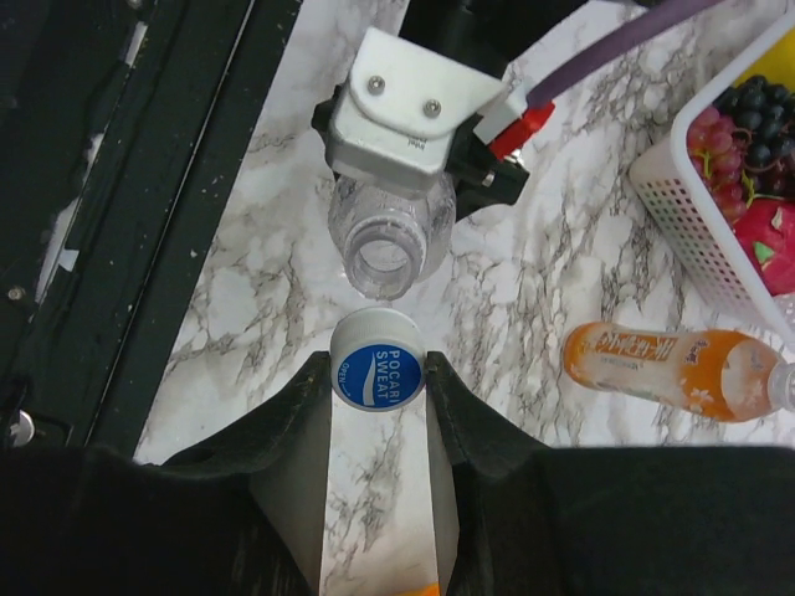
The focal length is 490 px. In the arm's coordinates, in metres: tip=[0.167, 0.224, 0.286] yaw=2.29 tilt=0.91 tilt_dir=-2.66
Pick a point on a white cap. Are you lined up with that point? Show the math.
White cap: at (377, 342)
Spot straight below the gripper: (380, 365)
Gap right in the picture: about -0.004 m
Gap up in the picture: about 0.008 m
Picture right, in the arm's axes = (cos(yaw), sin(yaw)) = (cos(2.29), sin(2.29)) = (-0.659, 0.752)
Picture up, in the arm's axes = (-sin(yaw), cos(yaw)) = (-0.752, -0.659)
Move = gap right * picture right + gap up * picture up = -0.004 * (-0.659, 0.752) + 0.008 * (-0.752, -0.659) = (-0.003, -0.008) m
New position = tip + move = (0.167, 0.224) + (-0.003, -0.008) = (0.164, 0.216) m
Length of the move = sqrt((-0.003)^2 + (-0.008)^2) = 0.009 m
Lined up (within 0.02 m)? 0.009 < 0.02, so yes
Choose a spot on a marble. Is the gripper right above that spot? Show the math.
Marble: at (569, 257)
Spot straight below the gripper: (380, 365)
Gap right in the picture: about 0.268 m
Gap up in the picture: about 0.063 m
Picture right, in the arm's axes = (cos(yaw), sin(yaw)) = (cos(2.29), sin(2.29)) = (-0.659, 0.752)
Picture up, in the arm's axes = (-sin(yaw), cos(yaw)) = (-0.752, -0.659)
Move = gap right * picture right + gap up * picture up = 0.268 * (-0.659, 0.752) + 0.063 * (-0.752, -0.659) = (-0.224, 0.160) m
New position = tip + move = (0.167, 0.224) + (-0.224, 0.160) = (-0.057, 0.384) m
Length of the move = sqrt((-0.224)^2 + 0.160^2) = 0.275 m
Lined up (within 0.02 m)? 0.275 >= 0.02, so no
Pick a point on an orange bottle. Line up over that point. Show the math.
Orange bottle: at (722, 375)
Spot straight below the gripper: (380, 365)
Gap right in the picture: about 0.254 m
Gap up in the picture: about -0.030 m
Picture right, in the arm's axes = (cos(yaw), sin(yaw)) = (cos(2.29), sin(2.29)) = (-0.659, 0.752)
Picture up, in the arm's axes = (-sin(yaw), cos(yaw)) = (-0.752, -0.659)
Move = gap right * picture right + gap up * picture up = 0.254 * (-0.659, 0.752) + (-0.030) * (-0.752, -0.659) = (-0.145, 0.211) m
New position = tip + move = (0.167, 0.224) + (-0.145, 0.211) = (0.022, 0.435) m
Length of the move = sqrt((-0.145)^2 + 0.211^2) = 0.256 m
Lined up before the move (within 0.02 m)? 0.256 >= 0.02, so no
